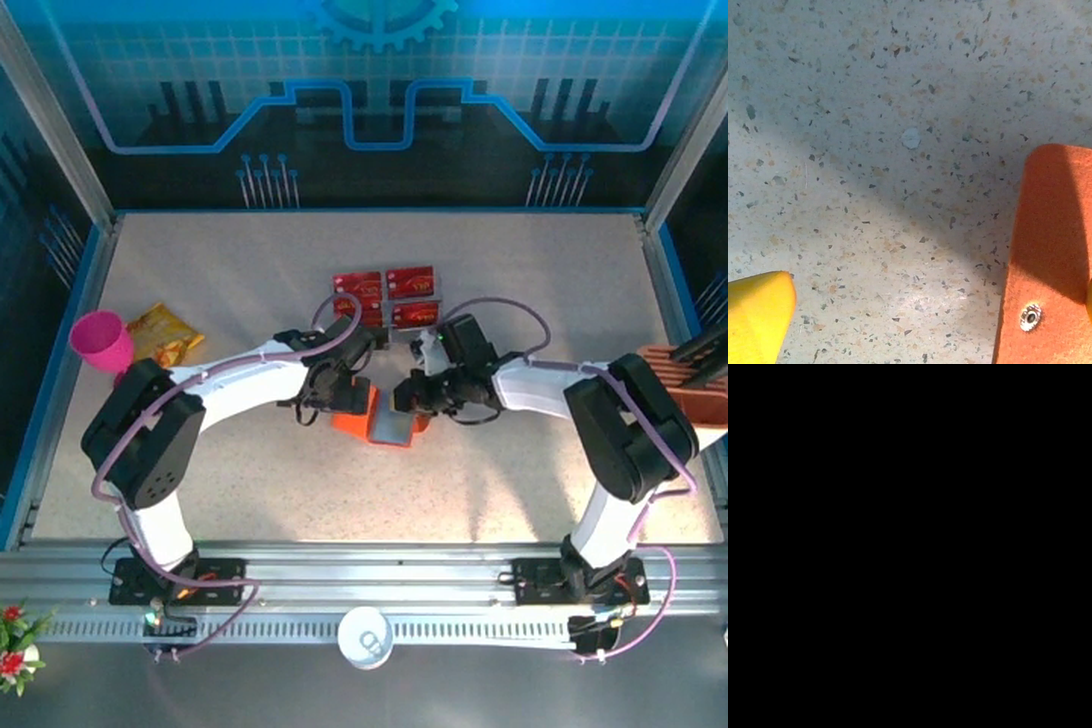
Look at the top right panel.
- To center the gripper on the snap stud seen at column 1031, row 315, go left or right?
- I'm going with right.
